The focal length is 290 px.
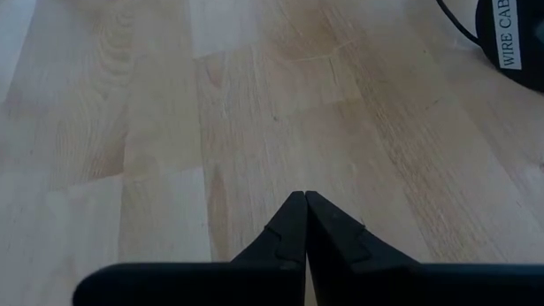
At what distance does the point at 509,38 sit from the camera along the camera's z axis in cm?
13.0

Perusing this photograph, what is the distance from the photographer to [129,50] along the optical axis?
19.5 cm

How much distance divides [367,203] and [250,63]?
0.10 metres

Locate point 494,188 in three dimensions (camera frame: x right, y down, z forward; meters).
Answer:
(0.092, 0.015, 0.116)

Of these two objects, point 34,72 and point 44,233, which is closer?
point 44,233

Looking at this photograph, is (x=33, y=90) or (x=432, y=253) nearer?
(x=432, y=253)

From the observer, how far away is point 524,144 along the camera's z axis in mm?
122

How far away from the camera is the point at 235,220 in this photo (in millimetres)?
129

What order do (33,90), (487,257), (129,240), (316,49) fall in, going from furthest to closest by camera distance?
(33,90) → (316,49) → (129,240) → (487,257)

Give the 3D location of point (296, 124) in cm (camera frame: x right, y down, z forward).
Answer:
(1.3, -1.5, 14.7)

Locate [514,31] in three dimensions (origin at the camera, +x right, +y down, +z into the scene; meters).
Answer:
(0.110, -0.055, 0.128)

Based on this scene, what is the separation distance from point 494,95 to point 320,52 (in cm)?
9.0

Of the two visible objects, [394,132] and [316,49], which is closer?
[394,132]

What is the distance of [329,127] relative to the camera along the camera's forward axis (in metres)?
0.14

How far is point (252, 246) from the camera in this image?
0.07 m

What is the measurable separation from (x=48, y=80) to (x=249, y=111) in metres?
0.15

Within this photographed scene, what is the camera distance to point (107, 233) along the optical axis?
13.6 centimetres

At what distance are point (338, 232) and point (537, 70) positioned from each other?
0.434 feet

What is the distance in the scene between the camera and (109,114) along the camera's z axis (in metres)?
0.17

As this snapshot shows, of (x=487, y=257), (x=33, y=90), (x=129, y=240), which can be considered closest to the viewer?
(x=487, y=257)

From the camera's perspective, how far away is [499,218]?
0.364ft

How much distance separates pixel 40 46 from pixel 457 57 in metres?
0.28

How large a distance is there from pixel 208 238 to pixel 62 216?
3.11 inches
